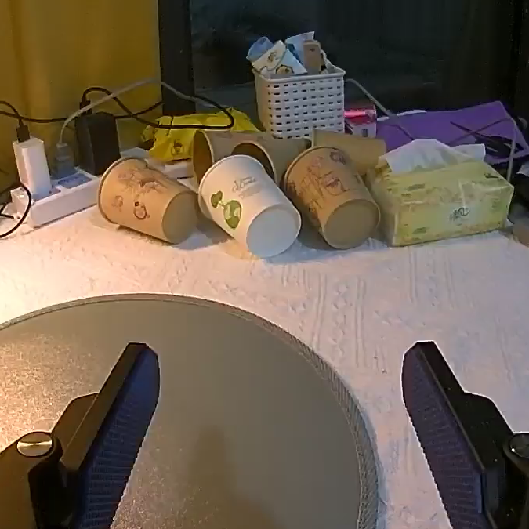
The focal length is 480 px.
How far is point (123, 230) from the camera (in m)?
0.469
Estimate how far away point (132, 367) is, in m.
0.104
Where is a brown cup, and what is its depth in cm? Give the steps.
Location: (140, 200)
Edge pixels: (138, 231), (159, 172)
Apparent span = sqrt((159 - 138)^2 + (231 - 172)^2) = 63 px
Actual span: about 5.8 cm
Distance = focal length * actual span / apparent span = 480 * 5.8 / 63 = 44.2 cm
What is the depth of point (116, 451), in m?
0.084
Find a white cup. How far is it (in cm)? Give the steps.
Location: (240, 196)
Edge pixels: (211, 166), (290, 245)
Apparent span = sqrt((290 - 211)^2 + (245 - 166)^2) = 112 px
Actual span: about 10.1 cm
Distance = focal length * actual span / apparent span = 480 * 10.1 / 112 = 43.3 cm
